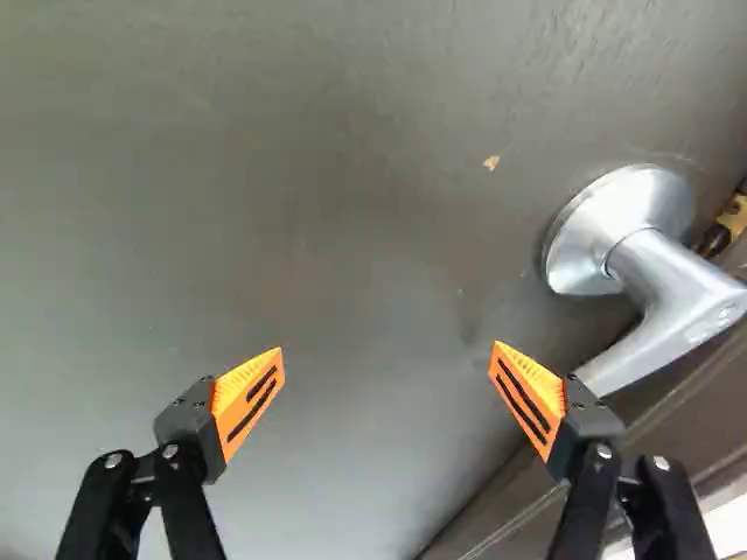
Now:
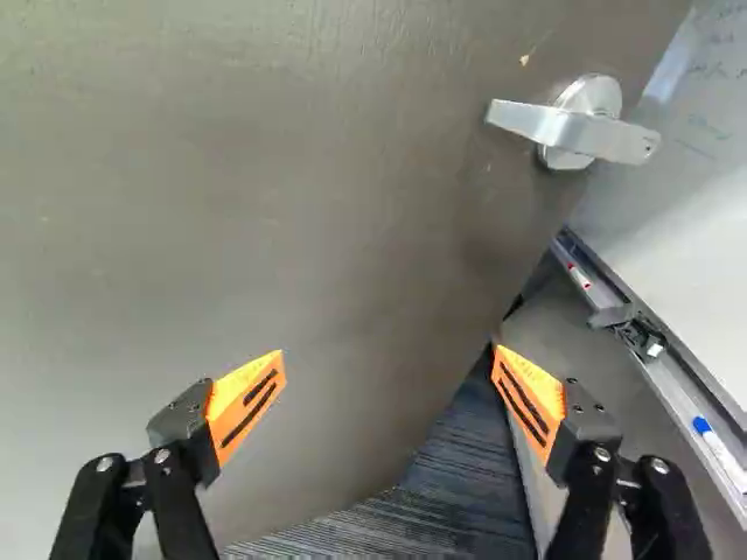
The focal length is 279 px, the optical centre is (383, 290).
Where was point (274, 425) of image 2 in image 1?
hidden
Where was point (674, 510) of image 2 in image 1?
on the gripper
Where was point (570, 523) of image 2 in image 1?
on the gripper
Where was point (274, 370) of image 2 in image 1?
moved
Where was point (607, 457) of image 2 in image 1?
on the gripper
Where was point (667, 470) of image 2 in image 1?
on the gripper
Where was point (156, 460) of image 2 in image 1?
on the gripper
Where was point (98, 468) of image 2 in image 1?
on the gripper
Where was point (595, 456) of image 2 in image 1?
on the gripper
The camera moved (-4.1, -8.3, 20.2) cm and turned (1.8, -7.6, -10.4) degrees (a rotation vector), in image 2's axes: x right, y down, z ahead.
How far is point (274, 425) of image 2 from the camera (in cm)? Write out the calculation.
Same point in image 1: hidden, so can't triangulate
Estimated depth ≈ 42.2 cm
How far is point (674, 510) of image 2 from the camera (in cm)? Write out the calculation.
Same point in image 1: it moves with the camera, so can't triangulate
Estimated depth ≈ 8.3 cm
